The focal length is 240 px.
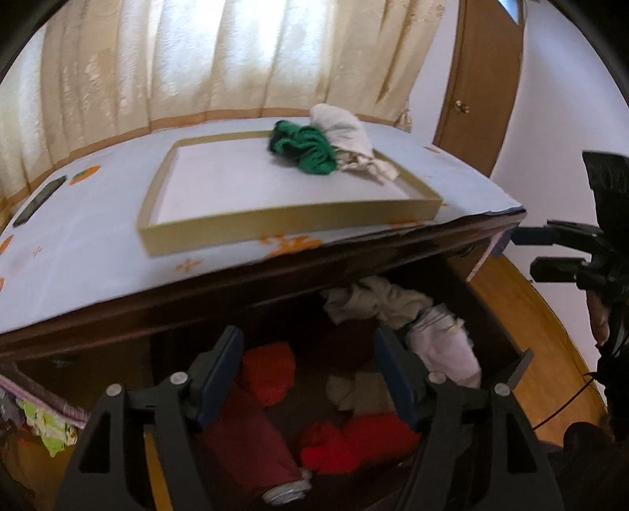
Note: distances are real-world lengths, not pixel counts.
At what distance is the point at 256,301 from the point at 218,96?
23.01 inches

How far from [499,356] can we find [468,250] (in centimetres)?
28.7

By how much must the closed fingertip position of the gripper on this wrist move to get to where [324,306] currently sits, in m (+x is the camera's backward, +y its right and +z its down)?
(-0.177, 0.022, 0.013)

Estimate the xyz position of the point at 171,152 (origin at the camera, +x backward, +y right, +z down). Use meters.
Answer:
(-0.269, -0.191, -0.163)

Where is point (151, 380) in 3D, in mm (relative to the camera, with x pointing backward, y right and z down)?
(-158, -134, 96)

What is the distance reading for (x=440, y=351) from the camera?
0.863 ft

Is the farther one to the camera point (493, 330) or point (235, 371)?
point (493, 330)

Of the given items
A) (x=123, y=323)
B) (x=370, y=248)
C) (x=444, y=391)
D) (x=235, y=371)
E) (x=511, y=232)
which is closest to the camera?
(x=444, y=391)

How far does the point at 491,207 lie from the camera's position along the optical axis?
0.325 m

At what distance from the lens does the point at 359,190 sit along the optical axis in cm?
27.3

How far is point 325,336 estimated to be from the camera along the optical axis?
29.6 cm

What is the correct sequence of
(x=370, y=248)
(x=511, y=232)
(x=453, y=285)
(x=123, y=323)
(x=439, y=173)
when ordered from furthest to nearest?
(x=511, y=232), (x=439, y=173), (x=453, y=285), (x=370, y=248), (x=123, y=323)

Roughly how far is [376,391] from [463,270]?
43.9 centimetres

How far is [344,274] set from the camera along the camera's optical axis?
222 millimetres

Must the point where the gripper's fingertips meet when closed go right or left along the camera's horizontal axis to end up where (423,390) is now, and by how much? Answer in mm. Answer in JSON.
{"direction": "right", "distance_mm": 40}

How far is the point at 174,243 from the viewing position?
0.159 m

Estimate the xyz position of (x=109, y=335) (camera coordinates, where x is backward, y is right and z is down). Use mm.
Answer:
(-146, -167, 56)

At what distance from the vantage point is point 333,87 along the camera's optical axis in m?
0.567

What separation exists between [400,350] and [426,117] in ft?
3.650

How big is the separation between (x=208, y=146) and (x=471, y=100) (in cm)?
131.2

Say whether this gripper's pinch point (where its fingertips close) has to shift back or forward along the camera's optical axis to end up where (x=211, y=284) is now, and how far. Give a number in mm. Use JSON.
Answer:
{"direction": "forward", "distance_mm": 26}

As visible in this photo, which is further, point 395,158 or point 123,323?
point 395,158

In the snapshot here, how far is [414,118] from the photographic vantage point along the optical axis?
2.594ft

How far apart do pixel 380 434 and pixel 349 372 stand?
9.6cm

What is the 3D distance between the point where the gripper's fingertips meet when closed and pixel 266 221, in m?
0.089

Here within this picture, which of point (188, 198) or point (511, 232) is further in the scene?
point (511, 232)

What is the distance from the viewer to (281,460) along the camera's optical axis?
0.516 ft
